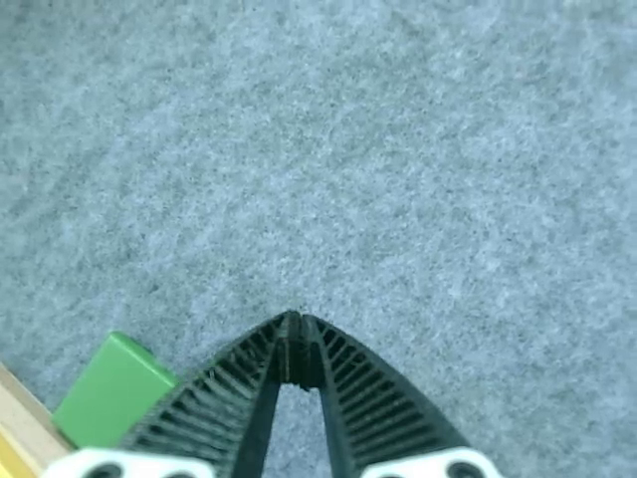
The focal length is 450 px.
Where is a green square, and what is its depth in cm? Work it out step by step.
Location: (110, 391)
Endpoints: (65, 436), (149, 352)
Size in pixels = √((149 − 65)² + (436 − 352)²) = 119 px
True size ≈ 3.8 cm
Distance = focal length × true size / size in pixels = 450 × 3.8 / 119 = 14.4 cm
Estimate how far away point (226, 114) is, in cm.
17.7
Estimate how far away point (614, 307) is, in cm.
13.4
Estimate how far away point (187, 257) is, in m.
0.164
